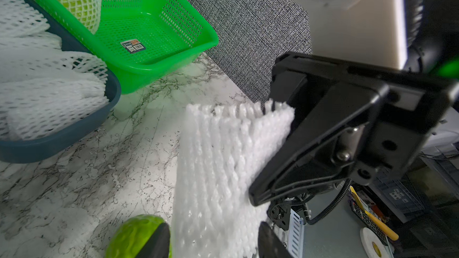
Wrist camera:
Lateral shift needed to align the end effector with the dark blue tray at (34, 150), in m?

left 0.182 m

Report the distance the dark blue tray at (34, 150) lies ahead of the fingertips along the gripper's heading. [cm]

9.2 cm

